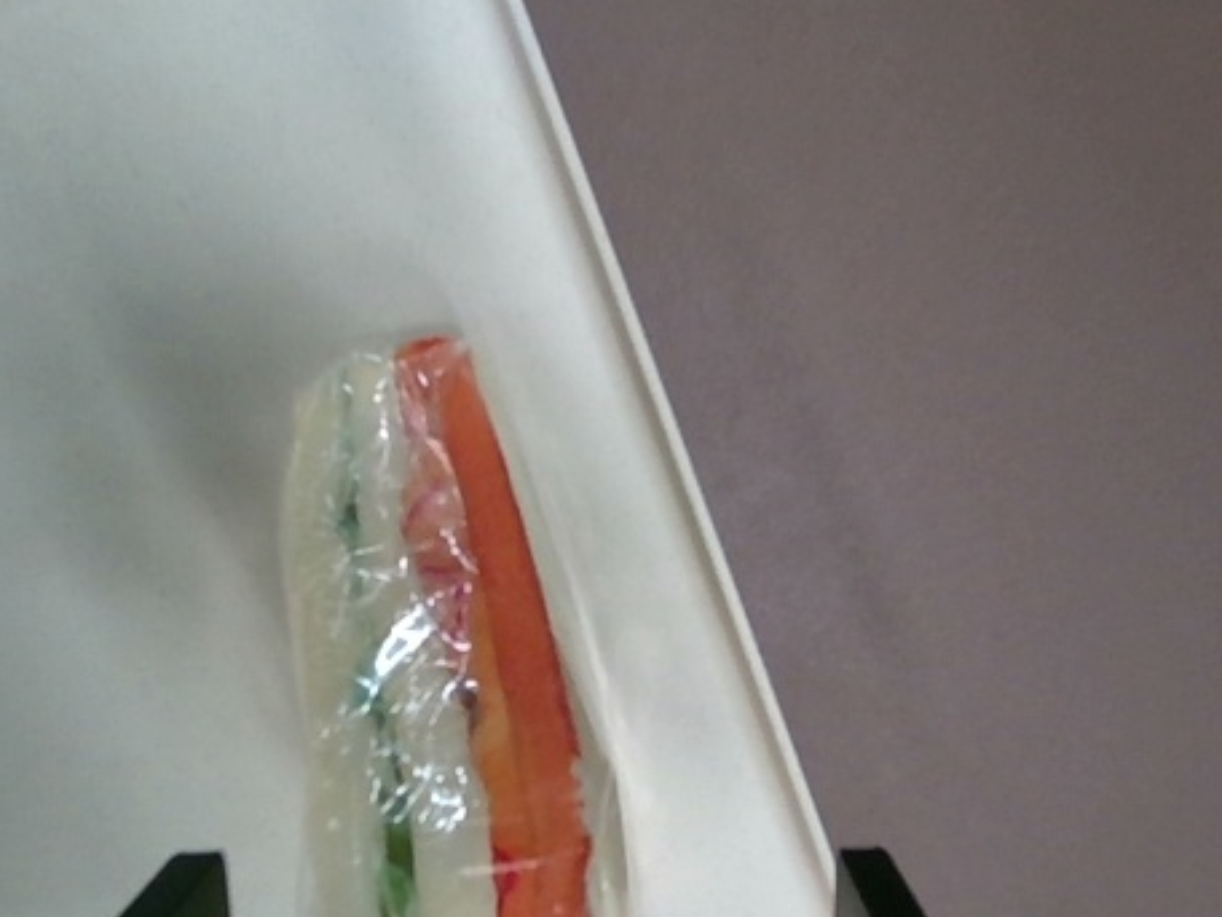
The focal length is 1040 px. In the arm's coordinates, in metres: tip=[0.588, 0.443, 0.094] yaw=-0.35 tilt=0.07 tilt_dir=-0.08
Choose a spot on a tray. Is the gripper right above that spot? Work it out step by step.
Tray: at (60, 341)
Where the gripper would land: (542, 771)
Offset right in the image ≈ -0.107 m
Offset up in the image ≈ 0.084 m
Image right, in the arm's axes = (cos(yaw), sin(yaw)) = (cos(-0.35), sin(-0.35)) = (0.939, -0.343)
Image up, in the arm's axes = (-sin(yaw), cos(yaw)) = (0.343, 0.939)
Move = offset right · image right + offset up · image up = -0.107 · (0.939, -0.343) + 0.084 · (0.343, 0.939) = (-0.072, 0.116) m
New position = tip + move = (0.588, 0.443) + (-0.072, 0.116) = (0.516, 0.559) m
Distance to move = √((-0.072)² + 0.116²) = 0.137 m
Lined up (within 0.02 m)? 0.137 ≥ 0.02, so no
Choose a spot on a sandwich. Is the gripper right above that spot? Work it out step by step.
Sandwich: at (438, 714)
Where the gripper would land: (542, 771)
Offset right in the image ≈ -0.018 m
Offset up in the image ≈ 0.012 m
Image right, in the arm's axes = (cos(yaw), sin(yaw)) = (cos(-0.35), sin(-0.35)) = (0.939, -0.343)
Image up, in the arm's axes = (-sin(yaw), cos(yaw)) = (0.343, 0.939)
Move = offset right · image right + offset up · image up = -0.018 · (0.939, -0.343) + 0.012 · (0.343, 0.939) = (-0.013, 0.017) m
New position = tip + move = (0.588, 0.443) + (-0.013, 0.017) = (0.575, 0.460) m
Distance to move = √((-0.013)² + 0.017²) = 0.021 m
Lined up (within 0.02 m)? 0.021 ≥ 0.02, so no
